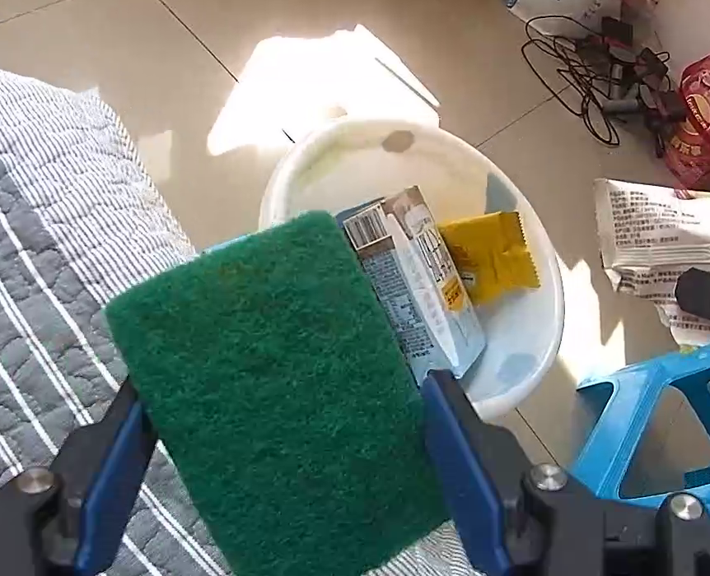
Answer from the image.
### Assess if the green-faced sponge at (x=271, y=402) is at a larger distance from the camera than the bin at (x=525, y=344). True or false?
False

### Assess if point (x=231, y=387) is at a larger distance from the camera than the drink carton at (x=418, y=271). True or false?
False

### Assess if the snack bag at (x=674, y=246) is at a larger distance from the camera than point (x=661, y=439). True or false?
False

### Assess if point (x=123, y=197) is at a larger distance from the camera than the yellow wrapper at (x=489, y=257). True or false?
False

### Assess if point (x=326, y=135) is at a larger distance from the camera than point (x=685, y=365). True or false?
False

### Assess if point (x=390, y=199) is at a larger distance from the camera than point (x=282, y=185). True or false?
True

